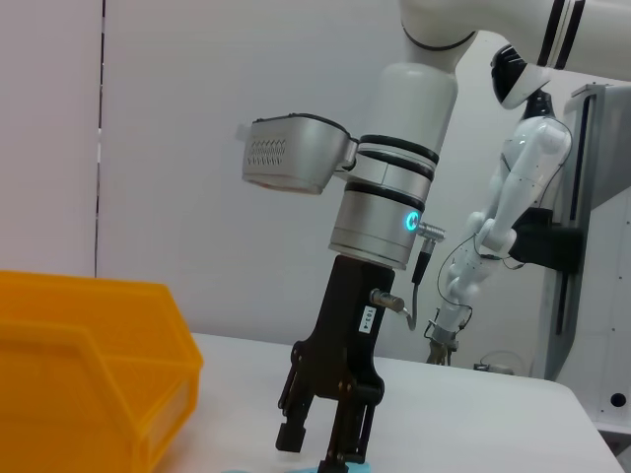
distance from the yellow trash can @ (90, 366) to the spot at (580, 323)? roughly 70.5 in
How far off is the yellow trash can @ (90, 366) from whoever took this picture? I'd say 13.6 in.
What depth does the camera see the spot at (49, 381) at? The depth is 13.9 in.
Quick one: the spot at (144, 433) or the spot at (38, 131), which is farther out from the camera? The spot at (38, 131) lies farther out.
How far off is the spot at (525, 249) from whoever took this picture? It's 73.8 in away.
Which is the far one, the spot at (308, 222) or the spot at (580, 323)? The spot at (580, 323), I'd say.
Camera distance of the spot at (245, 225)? Its depth is about 30.8 in.
